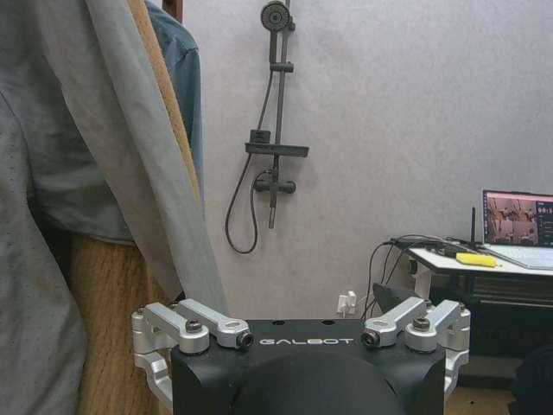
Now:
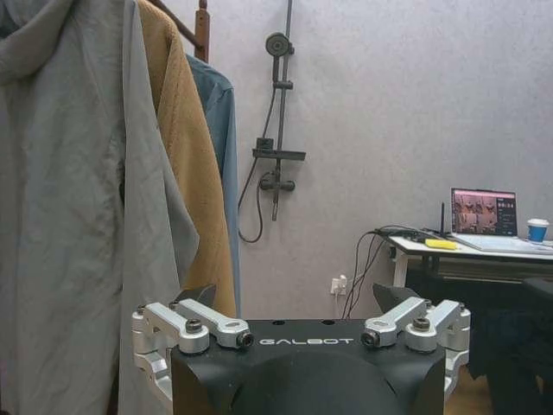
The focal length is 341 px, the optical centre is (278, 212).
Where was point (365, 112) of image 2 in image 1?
[378, 100]
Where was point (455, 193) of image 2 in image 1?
[488, 196]
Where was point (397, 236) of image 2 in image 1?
[419, 248]
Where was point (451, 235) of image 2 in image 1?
[483, 246]
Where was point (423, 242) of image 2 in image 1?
[453, 257]
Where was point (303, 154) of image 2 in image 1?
[306, 149]
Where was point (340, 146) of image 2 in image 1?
[348, 140]
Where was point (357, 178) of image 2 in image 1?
[368, 178]
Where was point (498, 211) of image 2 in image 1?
[539, 218]
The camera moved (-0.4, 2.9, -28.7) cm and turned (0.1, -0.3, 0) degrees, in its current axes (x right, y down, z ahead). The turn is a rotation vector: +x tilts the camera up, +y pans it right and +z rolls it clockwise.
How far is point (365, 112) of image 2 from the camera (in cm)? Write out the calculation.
In image 1: (378, 100)
Lens distortion: small
With the camera's turn undone = (378, 100) rotated by (-0.1, 0.3, 0) degrees = (380, 100)
Parallax in x = 380 - 365 = 15 px
Pixels from centre = 380 - 278 = 102 px
Depth = (focal length * move right - pixels from centre * move ahead) / parallax = (341 * (-0.4) - 102 * (-28.7)) / 15 = (-136.4 - (-2927.4)) / 15 = 2791 / 15 = 186.1 cm
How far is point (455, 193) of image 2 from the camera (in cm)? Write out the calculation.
In image 1: (488, 196)
Lens distortion: small
With the camera's turn undone = (488, 196) rotated by (-0.1, 0.3, 0) degrees = (490, 197)
Parallax in x = 490 - 455 = 35 px
Pixels from centre = 490 - 278 = 212 px
Depth = (focal length * move right - pixels from centre * move ahead) / parallax = (341 * (-0.4) - 212 * (-28.7)) / 35 = (-136.4 - (-6084.4)) / 35 = 5948 / 35 = 169.9 cm
